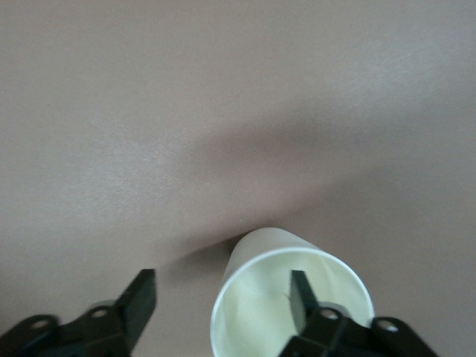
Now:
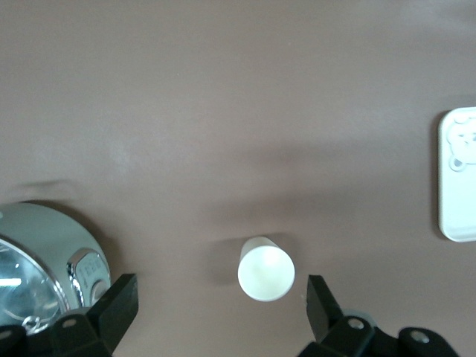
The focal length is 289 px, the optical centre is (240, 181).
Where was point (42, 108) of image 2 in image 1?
out of view
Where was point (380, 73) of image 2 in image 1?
out of view
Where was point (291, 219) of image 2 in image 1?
[318, 175]
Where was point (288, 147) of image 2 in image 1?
[270, 17]
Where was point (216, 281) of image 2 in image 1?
[197, 345]
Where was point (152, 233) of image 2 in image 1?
[32, 280]
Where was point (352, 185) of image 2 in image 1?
[432, 65]
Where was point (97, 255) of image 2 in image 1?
out of view
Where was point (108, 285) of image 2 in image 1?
on the gripper
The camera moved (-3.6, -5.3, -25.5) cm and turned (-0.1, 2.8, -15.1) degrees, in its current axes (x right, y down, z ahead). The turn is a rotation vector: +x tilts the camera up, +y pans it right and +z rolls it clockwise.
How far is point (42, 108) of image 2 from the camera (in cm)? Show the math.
Match in image 1: out of view, so can't triangulate
Depth by eye ~ 42.5 cm
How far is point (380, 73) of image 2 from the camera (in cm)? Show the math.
Match in image 1: out of view, so can't triangulate
Depth by eye ~ 45.7 cm
